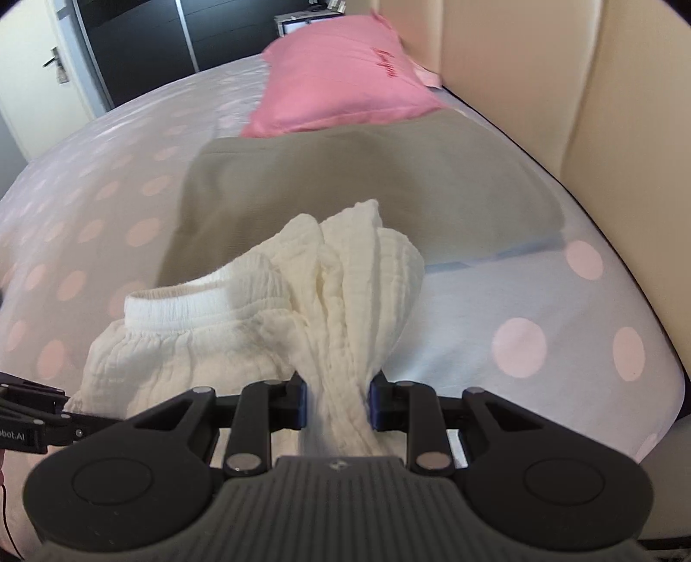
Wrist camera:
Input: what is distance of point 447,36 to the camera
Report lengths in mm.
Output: 577 mm
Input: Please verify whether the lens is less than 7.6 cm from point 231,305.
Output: no
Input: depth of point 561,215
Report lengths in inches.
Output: 13.6 in
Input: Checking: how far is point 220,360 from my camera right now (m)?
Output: 0.161 m
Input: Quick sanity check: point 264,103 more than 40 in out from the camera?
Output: no
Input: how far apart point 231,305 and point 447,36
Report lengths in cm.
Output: 82.4 cm
